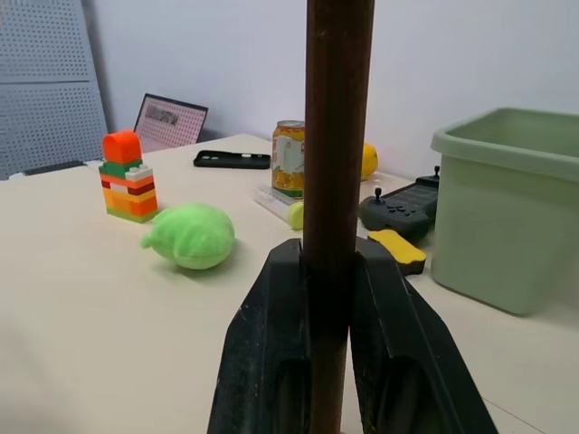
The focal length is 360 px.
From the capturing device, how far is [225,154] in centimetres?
74.0

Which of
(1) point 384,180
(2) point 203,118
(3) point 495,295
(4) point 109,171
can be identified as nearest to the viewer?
(3) point 495,295

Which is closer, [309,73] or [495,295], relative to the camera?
[309,73]

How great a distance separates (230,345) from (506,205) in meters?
0.296

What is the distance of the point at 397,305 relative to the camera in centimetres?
6.7

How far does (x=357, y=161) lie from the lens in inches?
2.96

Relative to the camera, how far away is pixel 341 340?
8.6 cm

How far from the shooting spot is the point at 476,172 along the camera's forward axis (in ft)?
0.960

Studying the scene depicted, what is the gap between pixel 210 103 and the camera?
3.285 feet

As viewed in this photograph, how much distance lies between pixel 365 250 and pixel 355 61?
4.1cm

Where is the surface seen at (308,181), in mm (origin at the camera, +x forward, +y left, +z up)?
(78, -5, 8)

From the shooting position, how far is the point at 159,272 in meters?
0.362

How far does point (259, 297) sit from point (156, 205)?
0.445 m

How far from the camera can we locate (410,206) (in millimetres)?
451

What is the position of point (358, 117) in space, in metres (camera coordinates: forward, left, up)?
(0.072, -0.015, 0.020)

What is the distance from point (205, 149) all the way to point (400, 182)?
425 millimetres

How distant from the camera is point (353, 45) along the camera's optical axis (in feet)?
0.219

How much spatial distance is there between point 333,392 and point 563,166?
25.4 centimetres

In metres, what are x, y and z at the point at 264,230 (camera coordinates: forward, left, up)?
(0.459, 0.026, -0.016)

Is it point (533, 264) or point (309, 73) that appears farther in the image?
point (533, 264)

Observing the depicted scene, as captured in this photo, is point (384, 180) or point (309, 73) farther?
point (384, 180)

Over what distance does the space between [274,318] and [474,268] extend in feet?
1.054

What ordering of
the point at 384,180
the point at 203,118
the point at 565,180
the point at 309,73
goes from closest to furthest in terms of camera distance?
the point at 309,73 < the point at 565,180 < the point at 384,180 < the point at 203,118
